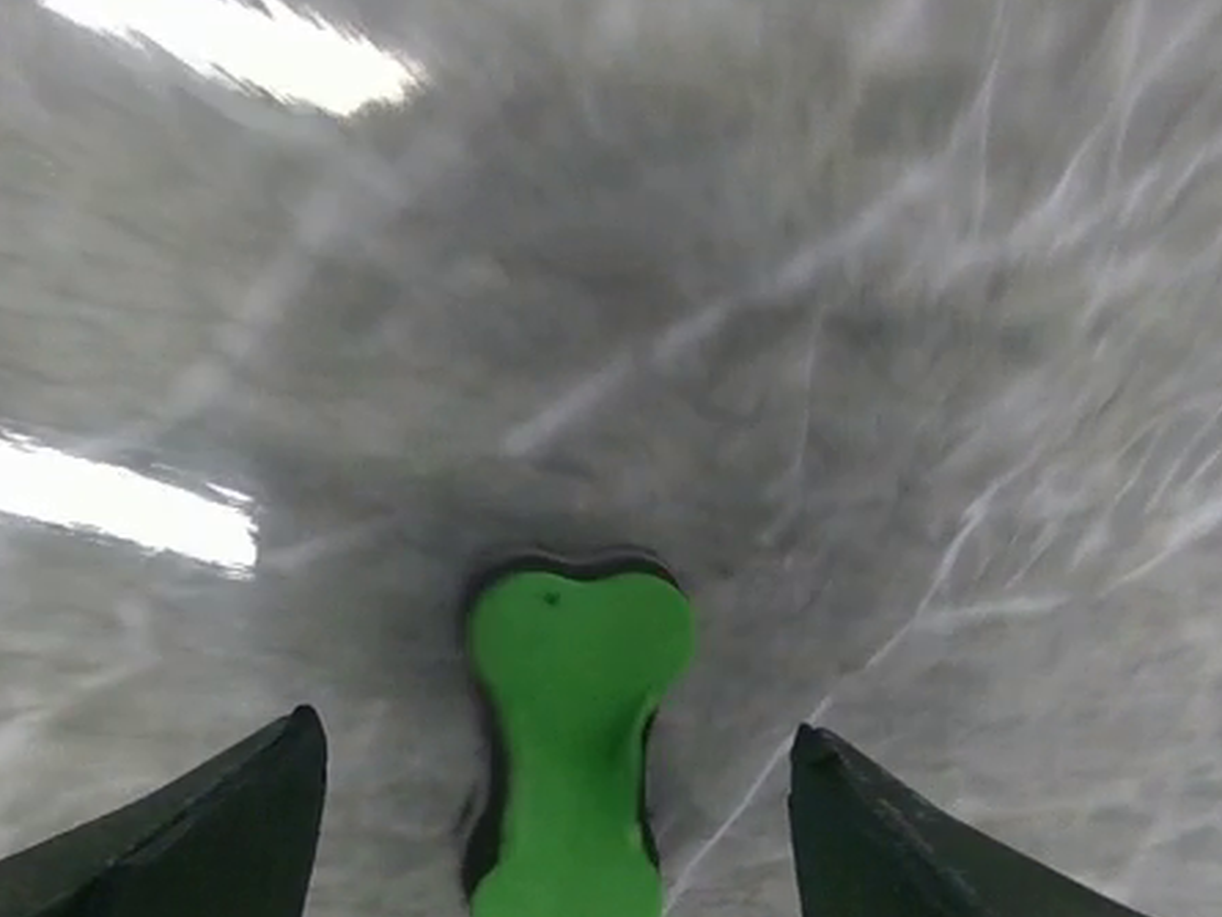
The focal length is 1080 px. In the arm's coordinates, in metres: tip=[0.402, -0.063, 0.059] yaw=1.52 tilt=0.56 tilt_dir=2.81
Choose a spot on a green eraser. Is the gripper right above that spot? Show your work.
Green eraser: at (580, 646)
Where the gripper would land: (533, 670)
Gap right in the picture ~ 0.008 m
Gap up in the picture ~ 0.004 m
Picture right, in the arm's axes = (cos(yaw), sin(yaw)) = (cos(1.52), sin(1.52)) = (0.051, 0.999)
Picture up, in the arm's axes = (-sin(yaw), cos(yaw)) = (-0.999, 0.051)
Move = gap right * picture right + gap up * picture up = 0.008 * (0.051, 0.999) + 0.004 * (-0.999, 0.051) = (-0.004, 0.008) m
Goal = tip + move = (0.402, -0.063) + (-0.004, 0.008) = (0.398, -0.055) m
Length of the move = sqrt((-0.004)**2 + 0.008**2) = 0.009 m
Lined up (within 0.02 m)? 0.009 < 0.02, so yes
